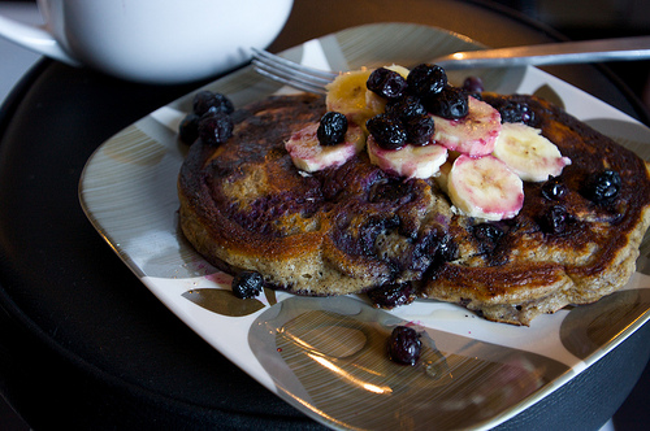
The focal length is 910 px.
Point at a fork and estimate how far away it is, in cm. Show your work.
Location: (291, 72)
Opposite edges: (252, 59), (328, 83)
Size in pixels = sqrt((328 - 252)^2 + (83 - 59)^2) = 80 px
Actual size ≈ 3.7 cm
Depth = focal length * actual size / size in pixels = 910 * 3.7 / 80 = 42.1 cm
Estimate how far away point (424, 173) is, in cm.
33.8
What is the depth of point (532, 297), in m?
0.321
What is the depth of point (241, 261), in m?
0.336
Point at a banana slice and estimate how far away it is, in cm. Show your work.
Location: (356, 95)
Opposite edges: (328, 107), (407, 74)
Size in pixels = sqrt((407 - 328)^2 + (107 - 74)^2) = 86 px
Actual size ≈ 3.5 cm
Depth = focal length * actual size / size in pixels = 910 * 3.5 / 86 = 37.0 cm
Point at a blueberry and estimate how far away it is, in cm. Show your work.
Location: (449, 103)
Opposite edges: (424, 104), (467, 101)
Size in pixels = sqrt((467 - 424)^2 + (104 - 101)^2) = 43 px
Actual size ≈ 1.6 cm
Depth = focal length * actual size / size in pixels = 910 * 1.6 / 43 = 33.9 cm
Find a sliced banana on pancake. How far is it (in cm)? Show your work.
Location: (323, 153)
Opposite edges: (289, 152), (364, 143)
Size in pixels = sqrt((364 - 289)^2 + (152 - 143)^2) = 76 px
Actual size ≈ 2.9 cm
Depth = focal length * actual size / size in pixels = 910 * 2.9 / 76 = 34.7 cm
